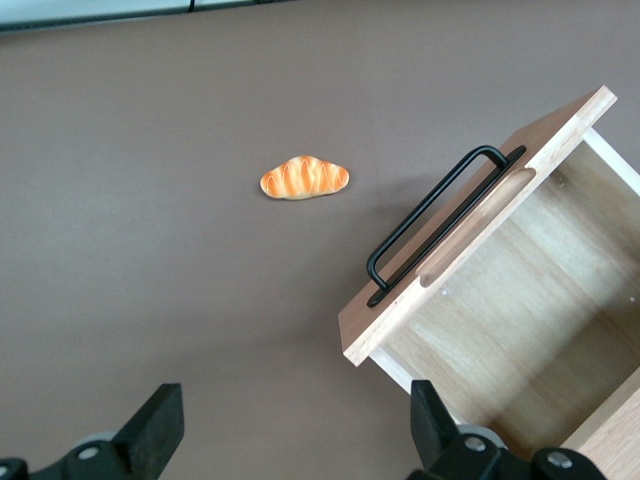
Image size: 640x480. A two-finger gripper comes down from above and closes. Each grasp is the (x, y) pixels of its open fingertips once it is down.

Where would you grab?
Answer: [[307, 149], [312, 202]]

